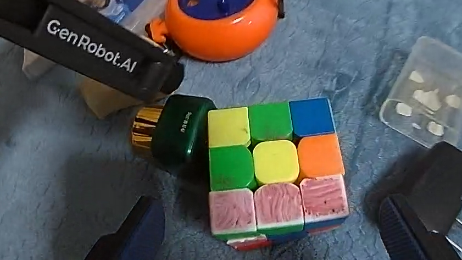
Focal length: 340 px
Q1. After a horizontal mirror of the image, is the puzzle cube near <277, 161> found to the left or right of the gold cap near <145, 128>?
A1. left

Q2. Starting at the puzzle cube near <277, 161> in the picture, which direction, left or right, leads horizontally to the black charger plug?
A2. right

Q3. Suppose the black charger plug and the gold cap near <145, 128> switched positions. On which side of the gold cap near <145, 128> would the black charger plug then be, left or right?
A3. left

Q4. If a scanner read this picture from top to bottom, which of the gold cap near <145, 128> or the black charger plug would get scanned last?
A4. the black charger plug

